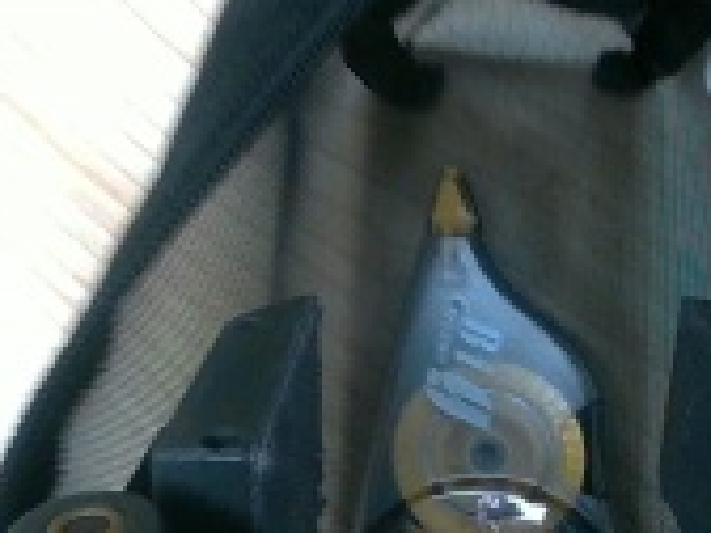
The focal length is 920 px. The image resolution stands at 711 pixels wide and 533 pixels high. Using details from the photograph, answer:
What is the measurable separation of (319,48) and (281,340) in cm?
3.2

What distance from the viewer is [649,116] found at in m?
0.174

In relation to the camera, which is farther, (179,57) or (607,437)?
(179,57)

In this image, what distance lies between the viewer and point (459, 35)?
0.582 feet

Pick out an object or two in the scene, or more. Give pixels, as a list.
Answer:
- black pencil case (209,230)
- clear correction tape roller (484,530)

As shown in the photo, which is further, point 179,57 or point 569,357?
point 179,57

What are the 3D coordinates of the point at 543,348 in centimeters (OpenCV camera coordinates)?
(3.3, 1.5, 15.8)

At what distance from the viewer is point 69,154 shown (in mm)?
183

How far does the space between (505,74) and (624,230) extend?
3.8 centimetres

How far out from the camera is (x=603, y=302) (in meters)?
0.164

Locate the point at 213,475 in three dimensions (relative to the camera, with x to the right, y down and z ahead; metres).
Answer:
(-0.011, 0.016, 0.071)

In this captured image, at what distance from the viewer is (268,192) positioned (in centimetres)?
17.7

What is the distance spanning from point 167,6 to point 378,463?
0.102m

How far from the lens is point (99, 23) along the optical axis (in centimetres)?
19.2

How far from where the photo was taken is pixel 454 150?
0.575 ft

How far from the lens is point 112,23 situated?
192 millimetres

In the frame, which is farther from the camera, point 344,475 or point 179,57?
point 179,57
